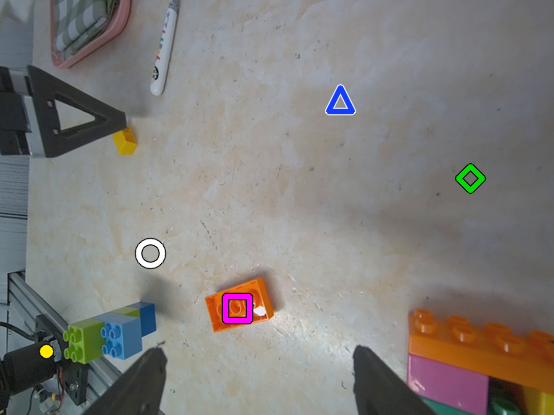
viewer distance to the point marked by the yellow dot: 13.4 inches.
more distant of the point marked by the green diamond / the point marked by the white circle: The point marked by the white circle.
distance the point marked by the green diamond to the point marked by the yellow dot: 22.7 inches.
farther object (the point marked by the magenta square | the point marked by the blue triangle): The point marked by the magenta square.
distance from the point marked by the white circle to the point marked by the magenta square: 5.6 inches.
